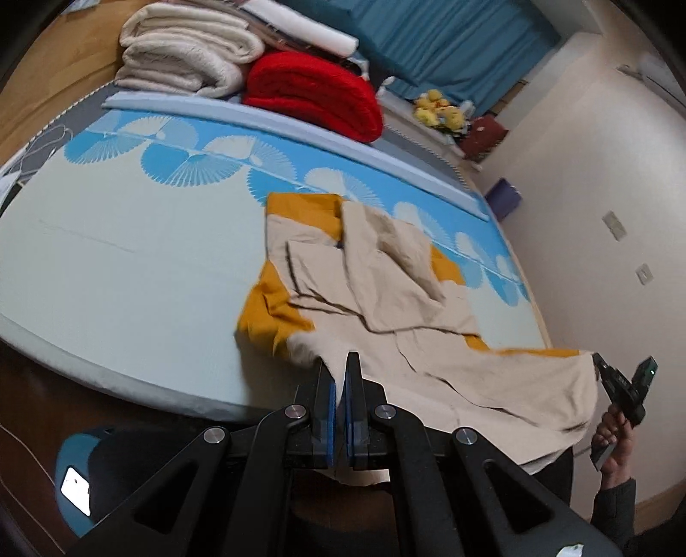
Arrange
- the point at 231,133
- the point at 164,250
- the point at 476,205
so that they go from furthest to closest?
the point at 476,205 → the point at 231,133 → the point at 164,250

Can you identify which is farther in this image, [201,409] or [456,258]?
[456,258]

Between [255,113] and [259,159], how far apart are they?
0.841 feet

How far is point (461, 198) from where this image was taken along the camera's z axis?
121.3 centimetres

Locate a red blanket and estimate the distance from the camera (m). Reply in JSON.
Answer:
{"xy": [313, 99], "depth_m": 0.775}

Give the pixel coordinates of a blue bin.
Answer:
(82, 484)

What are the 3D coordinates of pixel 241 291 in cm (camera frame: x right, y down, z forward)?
(-17.0, 0.5, 42.3)

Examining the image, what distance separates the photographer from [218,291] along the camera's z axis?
0.401m

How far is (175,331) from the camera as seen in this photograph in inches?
13.10

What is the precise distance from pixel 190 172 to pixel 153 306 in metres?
0.344

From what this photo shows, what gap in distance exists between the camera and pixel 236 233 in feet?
1.562

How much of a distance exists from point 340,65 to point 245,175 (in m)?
0.651

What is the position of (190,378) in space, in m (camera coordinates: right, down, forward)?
(-0.214, 0.127, 0.312)

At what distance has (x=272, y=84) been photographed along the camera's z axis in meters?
0.696

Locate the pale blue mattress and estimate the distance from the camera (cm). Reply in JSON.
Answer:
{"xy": [129, 266], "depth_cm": 33.3}

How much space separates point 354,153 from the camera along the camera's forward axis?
884 mm

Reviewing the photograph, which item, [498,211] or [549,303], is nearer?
[549,303]

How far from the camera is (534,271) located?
1.317 meters

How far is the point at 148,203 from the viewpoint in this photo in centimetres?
40.2

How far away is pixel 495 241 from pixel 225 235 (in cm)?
126.8
